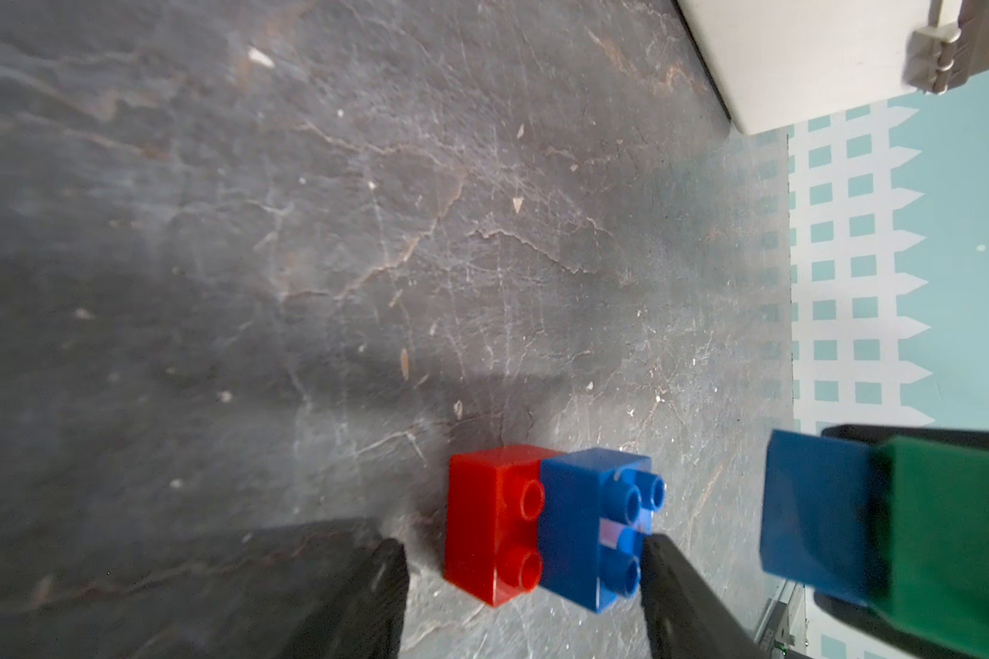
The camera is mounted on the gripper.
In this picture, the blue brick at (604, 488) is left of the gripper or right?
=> right
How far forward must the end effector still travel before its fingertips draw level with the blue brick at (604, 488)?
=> approximately 0.4 inches
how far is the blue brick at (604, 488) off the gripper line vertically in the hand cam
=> up 0.5 inches
